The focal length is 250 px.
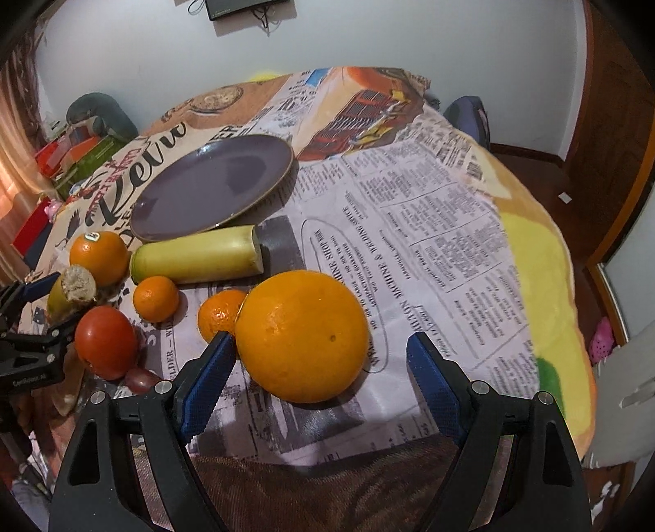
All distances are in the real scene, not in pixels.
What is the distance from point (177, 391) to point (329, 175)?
0.722 ft

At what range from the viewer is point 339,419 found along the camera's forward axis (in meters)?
0.112

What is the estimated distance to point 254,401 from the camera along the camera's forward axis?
0.392 ft

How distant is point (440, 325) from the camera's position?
12.8 centimetres

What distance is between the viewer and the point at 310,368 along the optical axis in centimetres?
9.1

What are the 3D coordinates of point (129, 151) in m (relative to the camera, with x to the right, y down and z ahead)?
(-0.419, -0.264, 0.395)

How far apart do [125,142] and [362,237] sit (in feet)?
5.780

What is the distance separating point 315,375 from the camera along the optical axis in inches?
3.60

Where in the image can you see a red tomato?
[106,342]

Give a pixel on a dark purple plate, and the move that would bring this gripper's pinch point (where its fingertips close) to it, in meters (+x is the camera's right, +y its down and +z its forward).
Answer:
[213, 184], offset (-0.120, -0.133, 0.125)

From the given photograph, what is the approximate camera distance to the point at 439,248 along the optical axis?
164 millimetres

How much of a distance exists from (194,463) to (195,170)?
0.305 metres

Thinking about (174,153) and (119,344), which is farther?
(174,153)

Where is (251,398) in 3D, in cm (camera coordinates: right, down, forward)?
(-3.7, 6.9, 12.1)

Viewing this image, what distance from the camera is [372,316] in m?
0.141

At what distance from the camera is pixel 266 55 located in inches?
35.80

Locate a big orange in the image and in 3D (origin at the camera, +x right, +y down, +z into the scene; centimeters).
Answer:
(303, 336), at (-0.6, 2.4, 9.3)

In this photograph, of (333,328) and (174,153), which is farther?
(174,153)

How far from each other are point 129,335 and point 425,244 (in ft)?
0.686

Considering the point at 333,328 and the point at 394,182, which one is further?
the point at 394,182
